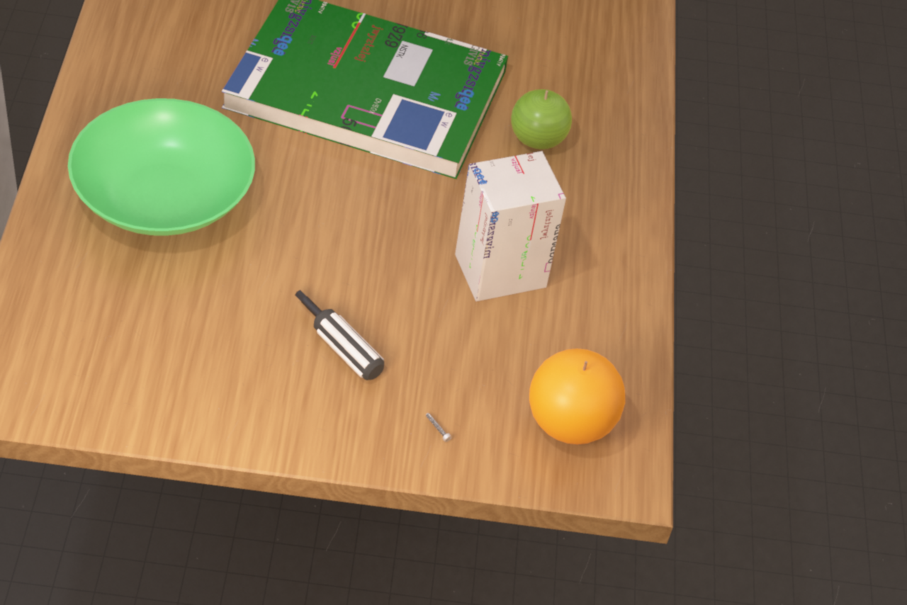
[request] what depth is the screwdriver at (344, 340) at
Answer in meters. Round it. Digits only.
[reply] 1.5
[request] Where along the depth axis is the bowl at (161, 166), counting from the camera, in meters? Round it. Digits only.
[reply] 1.7
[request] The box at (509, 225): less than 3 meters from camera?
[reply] yes
